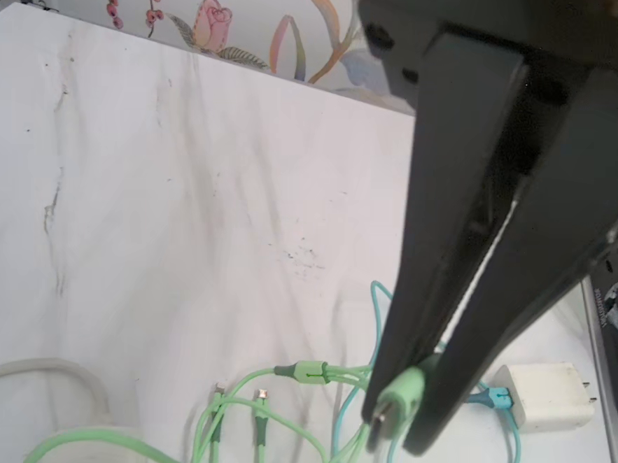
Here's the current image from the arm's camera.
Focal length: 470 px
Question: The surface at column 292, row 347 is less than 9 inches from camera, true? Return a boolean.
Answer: False

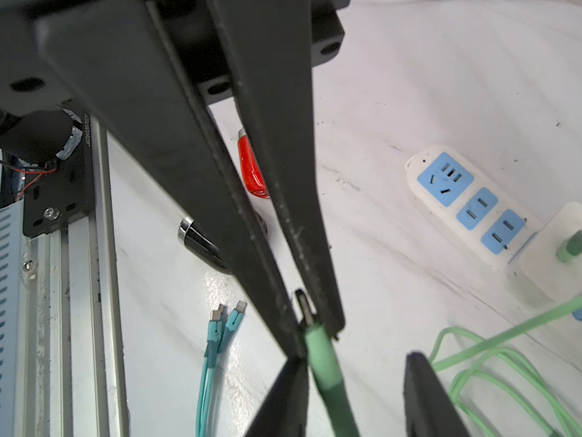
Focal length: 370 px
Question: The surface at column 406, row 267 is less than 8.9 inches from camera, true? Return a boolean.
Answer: False

